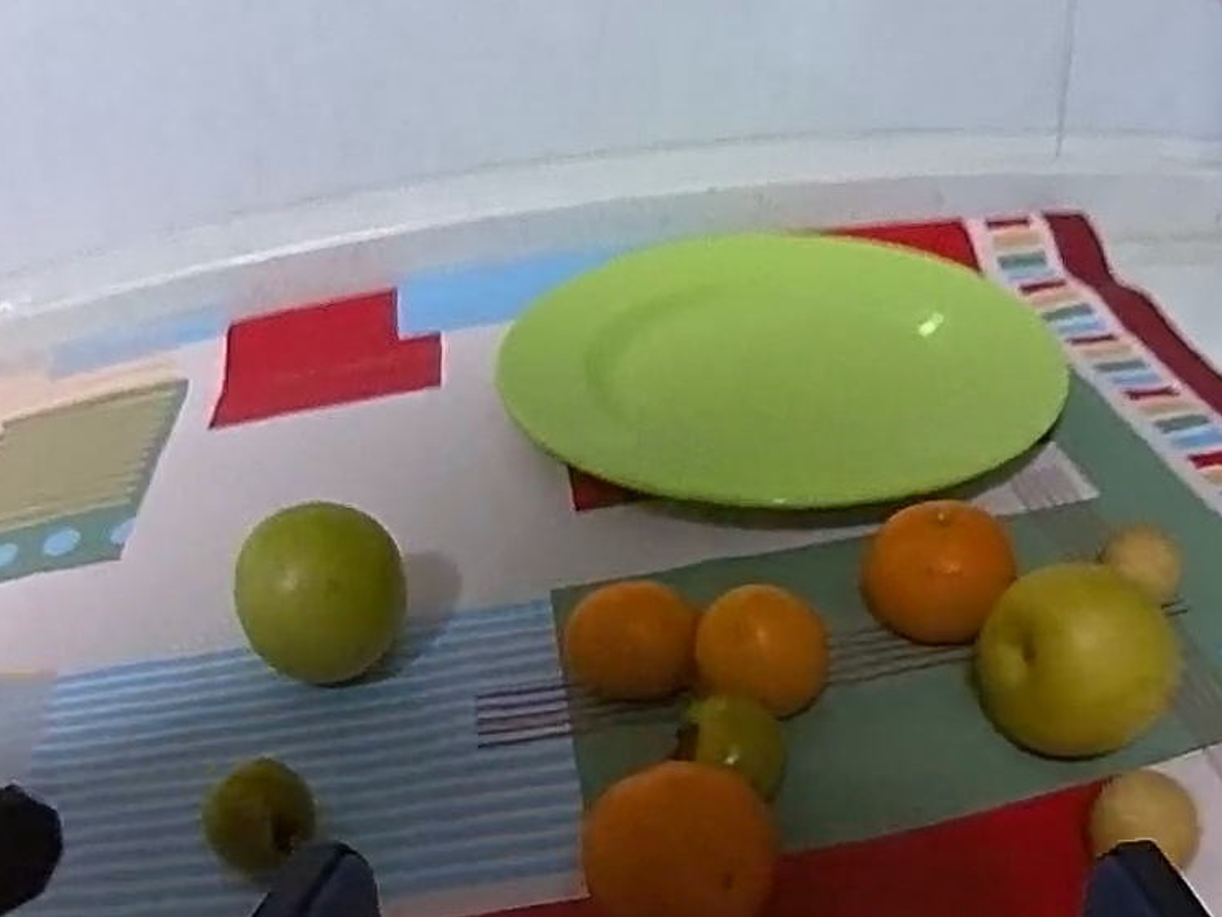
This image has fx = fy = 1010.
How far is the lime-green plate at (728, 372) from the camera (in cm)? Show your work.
Actual span ≈ 21.9 cm
Opposite edges: (496, 371), (1066, 371)
Span in pixels = 1066 - 496 = 570 px
Depth = focal length × actual span / span in pixels = 1010 × 21.9 / 570 = 38.8 cm
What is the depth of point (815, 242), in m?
0.47
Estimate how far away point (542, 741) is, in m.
0.26
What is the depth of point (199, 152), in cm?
41.1
